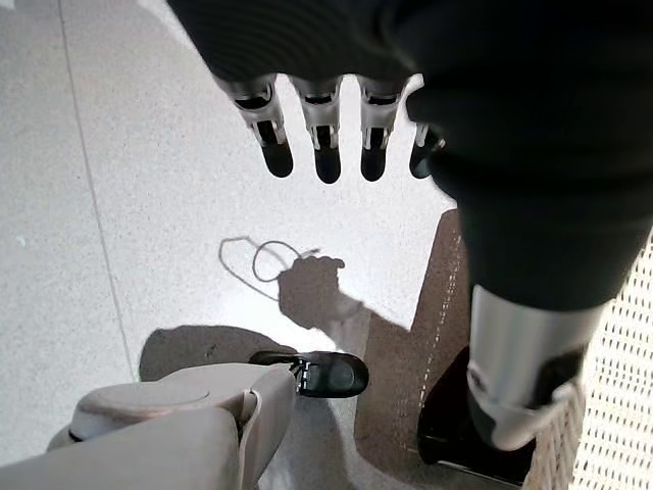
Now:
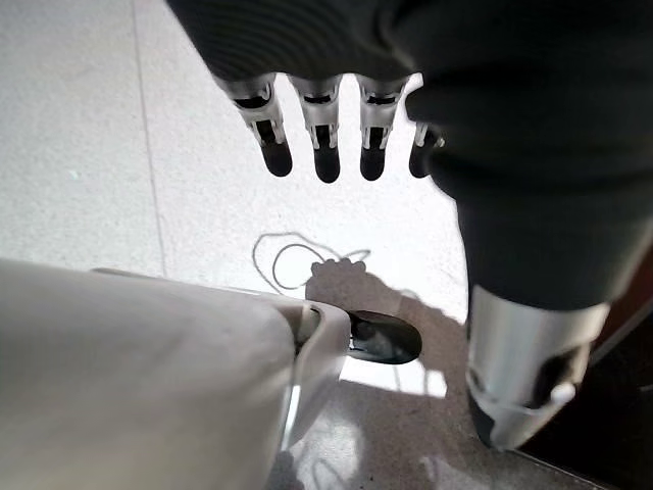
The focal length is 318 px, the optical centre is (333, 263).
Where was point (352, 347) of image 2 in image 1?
[303, 390]
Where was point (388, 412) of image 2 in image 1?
[342, 440]
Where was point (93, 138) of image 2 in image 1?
[38, 202]
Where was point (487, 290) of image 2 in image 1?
on the gripper
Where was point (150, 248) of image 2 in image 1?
[106, 310]
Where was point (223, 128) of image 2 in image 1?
[171, 184]
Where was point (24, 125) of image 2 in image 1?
out of view
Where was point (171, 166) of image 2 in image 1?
[122, 226]
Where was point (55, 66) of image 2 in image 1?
out of view
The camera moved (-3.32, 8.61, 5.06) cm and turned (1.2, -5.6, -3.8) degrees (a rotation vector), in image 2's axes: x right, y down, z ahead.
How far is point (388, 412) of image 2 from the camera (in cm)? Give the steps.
Match in image 1: (342, 440)
Lens distortion: small
Without the rotation = (342, 440) rotated by (-1.2, 5.6, 3.8) degrees = (361, 451)
Parallax in y = 451 - 412 = 39 px
Pixels from centre = 451 - 263 = 188 px
Depth = (focal length * move down - pixels from centre * move ahead) / parallax = (318 * 8.61 - 188 * 5.06) / 39 = (2737.98 - 951.28) / 39 = 1786.7 / 39 = 45.8 cm
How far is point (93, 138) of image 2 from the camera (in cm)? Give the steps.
Match in image 1: (38, 202)
Lens distortion: small
Without the rotation = (38, 202) rotated by (-1.2, 5.6, 3.8) degrees = (96, 197)
Parallax in y = 197 - 138 = 59 px
Pixels from centre = 197 - 263 = -66 px
Depth = (focal length * move down - pixels from centre * move ahead) / parallax = (318 * 8.61 - (-66) * 5.06) / 59 = (2737.98 - (-333.96)) / 59 = 3071.94 / 59 = 52.1 cm
